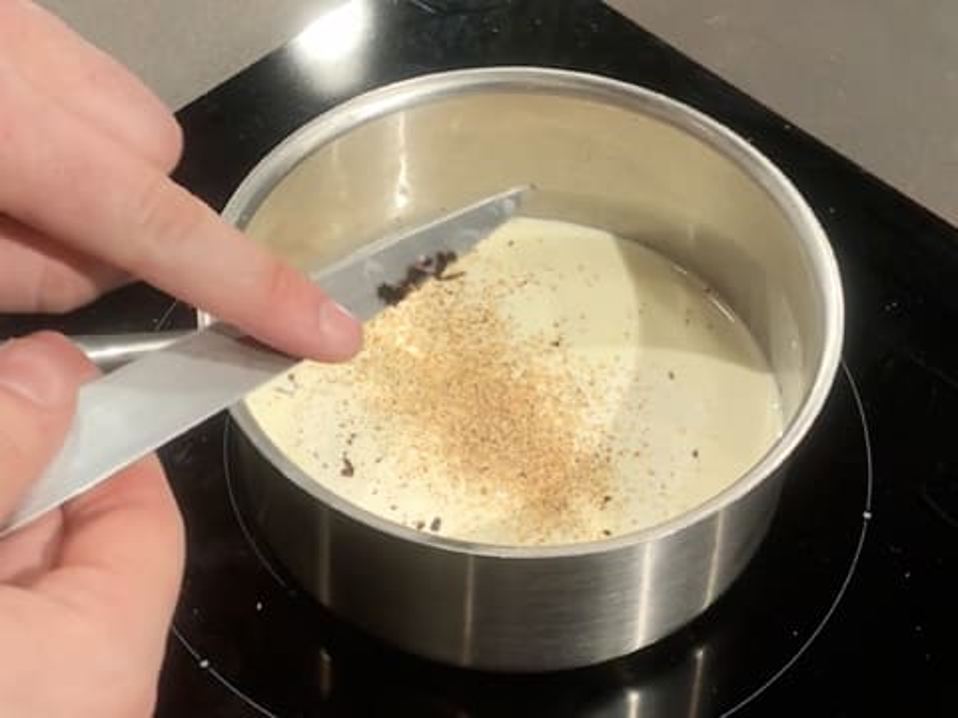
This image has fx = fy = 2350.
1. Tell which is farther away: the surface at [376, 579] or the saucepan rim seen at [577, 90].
the saucepan rim seen at [577, 90]
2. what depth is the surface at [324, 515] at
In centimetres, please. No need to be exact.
about 52 cm
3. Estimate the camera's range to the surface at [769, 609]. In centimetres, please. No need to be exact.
about 57 cm
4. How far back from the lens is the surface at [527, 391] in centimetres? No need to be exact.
about 61 cm
